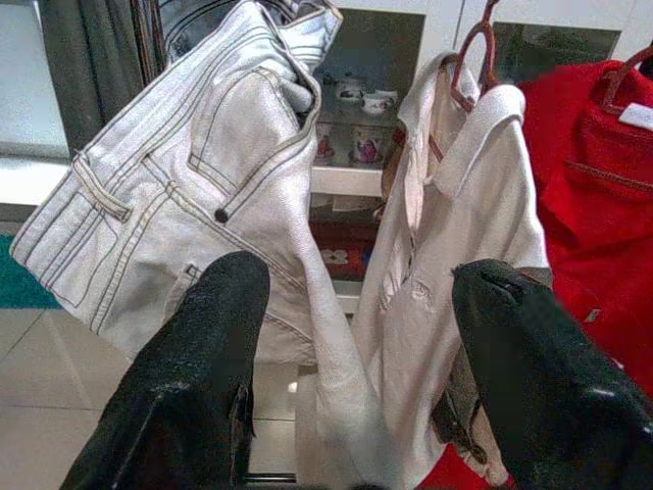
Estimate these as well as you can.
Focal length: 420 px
From the lens, the spot at pixel (218,198) is about 0.250 m away.
Checking the spot at pixel (195,157) against the spot at pixel (608,257), the farther from the camera turns out to be the spot at pixel (608,257).
Seen from the camera, the spot at pixel (366,151) lies at a depth of 0.964 m.
Measured from the camera, the spot at pixel (451,61) is 0.380 m away.
In this image, the depth of the spot at pixel (606,222) is roughly 0.389 m.
The segment joining the spot at pixel (451,61) and the spot at pixel (195,157) has a length of 0.260 m.
